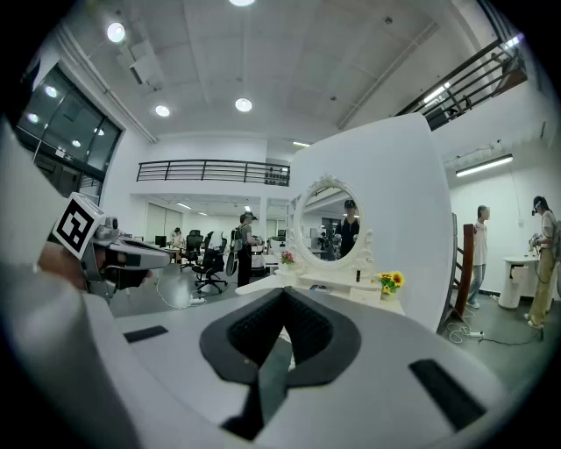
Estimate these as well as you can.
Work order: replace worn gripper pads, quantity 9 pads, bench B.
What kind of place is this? A large, white-walled indoor workspace
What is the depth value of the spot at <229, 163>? It's about 4.15 meters away.
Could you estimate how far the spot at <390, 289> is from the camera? It's about 0.57 meters away.
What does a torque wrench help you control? It helps you tighten a bolt or nut to a set torque.
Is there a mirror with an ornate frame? Yes, there is.
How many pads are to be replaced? The work order calls for 9 pads.
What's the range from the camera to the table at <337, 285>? Somewhere near 0.78 meters.
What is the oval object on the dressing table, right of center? Mirror
